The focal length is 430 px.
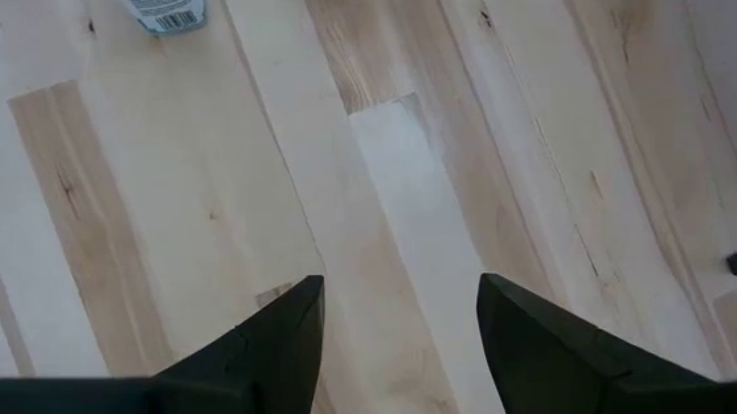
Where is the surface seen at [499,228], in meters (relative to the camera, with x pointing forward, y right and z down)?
(0.258, 0.078, 0.013)

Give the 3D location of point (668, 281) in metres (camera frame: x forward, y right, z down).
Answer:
(0.265, 0.186, 0.046)

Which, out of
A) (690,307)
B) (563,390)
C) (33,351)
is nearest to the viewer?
(563,390)

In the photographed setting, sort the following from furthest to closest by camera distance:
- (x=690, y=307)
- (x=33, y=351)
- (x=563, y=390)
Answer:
(x=690, y=307) > (x=33, y=351) > (x=563, y=390)

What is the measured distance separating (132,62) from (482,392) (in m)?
0.277

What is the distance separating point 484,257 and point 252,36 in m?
0.188

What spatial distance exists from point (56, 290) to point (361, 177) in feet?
0.593

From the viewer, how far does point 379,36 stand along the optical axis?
26.1 centimetres

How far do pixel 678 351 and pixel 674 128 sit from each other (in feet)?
0.454

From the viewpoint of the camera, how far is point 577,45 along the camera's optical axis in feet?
0.894

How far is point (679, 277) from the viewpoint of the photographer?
0.266 meters

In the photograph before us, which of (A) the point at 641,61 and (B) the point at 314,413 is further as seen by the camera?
(A) the point at 641,61

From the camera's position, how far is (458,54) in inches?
10.41

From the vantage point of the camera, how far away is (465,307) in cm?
25.2

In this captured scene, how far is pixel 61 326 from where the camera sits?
23.0cm

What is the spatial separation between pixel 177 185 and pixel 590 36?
266 millimetres

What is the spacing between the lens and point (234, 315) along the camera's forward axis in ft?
0.786

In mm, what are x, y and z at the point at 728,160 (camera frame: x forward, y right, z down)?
(276, 228, -29)

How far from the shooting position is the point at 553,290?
0.258 meters

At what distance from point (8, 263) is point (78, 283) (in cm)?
3.9

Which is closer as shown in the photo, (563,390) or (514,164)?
(563,390)

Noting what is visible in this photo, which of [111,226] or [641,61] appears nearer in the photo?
[111,226]

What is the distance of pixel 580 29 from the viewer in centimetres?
27.3
